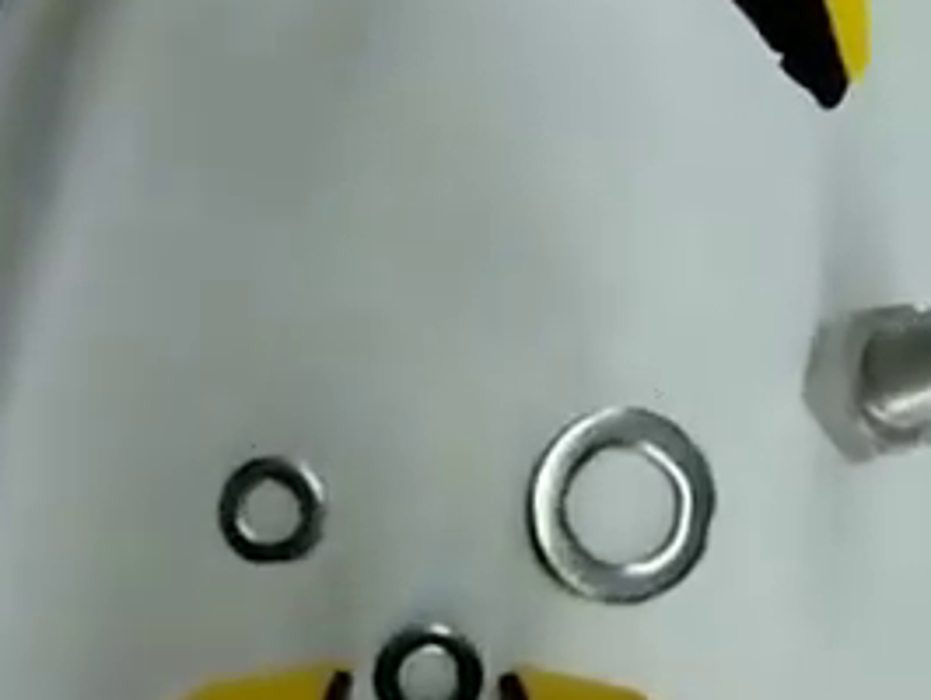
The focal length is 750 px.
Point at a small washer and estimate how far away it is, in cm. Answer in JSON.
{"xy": [264, 474], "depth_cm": 12.9}
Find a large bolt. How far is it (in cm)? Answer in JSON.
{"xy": [894, 372], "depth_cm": 11.0}
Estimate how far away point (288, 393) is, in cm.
13.3
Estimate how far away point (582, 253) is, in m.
0.138
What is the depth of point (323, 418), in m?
0.132
